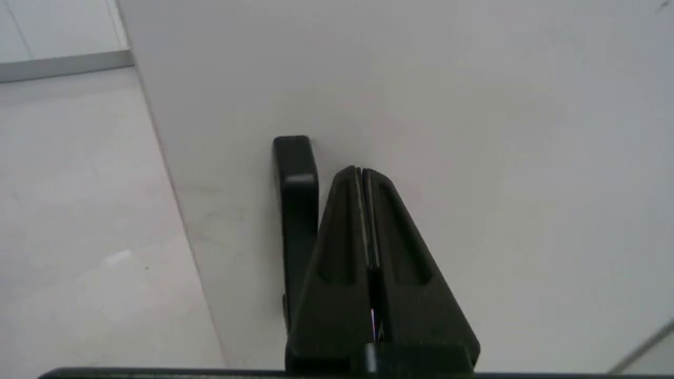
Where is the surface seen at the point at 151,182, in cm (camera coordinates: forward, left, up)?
(121.0, 65.5, 2.8)

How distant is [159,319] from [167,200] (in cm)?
44.6

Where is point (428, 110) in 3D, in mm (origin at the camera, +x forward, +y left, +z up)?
(136, -35, 32)

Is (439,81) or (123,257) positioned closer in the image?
(439,81)

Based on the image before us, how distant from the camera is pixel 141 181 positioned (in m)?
1.21

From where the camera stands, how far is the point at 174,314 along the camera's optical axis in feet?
2.69

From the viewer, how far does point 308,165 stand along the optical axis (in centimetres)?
11.4

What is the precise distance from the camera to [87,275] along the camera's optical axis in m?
0.89

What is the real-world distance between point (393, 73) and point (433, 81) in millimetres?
17

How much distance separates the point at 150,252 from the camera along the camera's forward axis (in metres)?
0.96

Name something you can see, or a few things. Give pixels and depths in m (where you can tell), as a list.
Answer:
- handle [298,211]: 0.116 m
- door [506,125]

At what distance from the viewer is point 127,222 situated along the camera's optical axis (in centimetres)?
104.7

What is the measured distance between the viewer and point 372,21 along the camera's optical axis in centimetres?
11.6

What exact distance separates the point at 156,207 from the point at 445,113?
1157 millimetres

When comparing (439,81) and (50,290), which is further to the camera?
(50,290)

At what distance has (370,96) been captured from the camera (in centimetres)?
12.8

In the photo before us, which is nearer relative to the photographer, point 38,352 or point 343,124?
point 343,124
